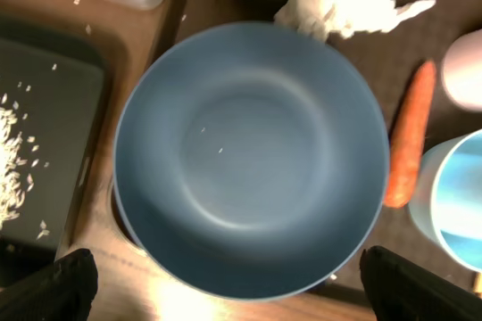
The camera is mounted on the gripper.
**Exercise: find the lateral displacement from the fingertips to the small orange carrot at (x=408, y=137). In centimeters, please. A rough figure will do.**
Right 16 centimeters

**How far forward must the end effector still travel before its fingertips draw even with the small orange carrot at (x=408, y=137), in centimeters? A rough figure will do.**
Approximately 16 centimeters

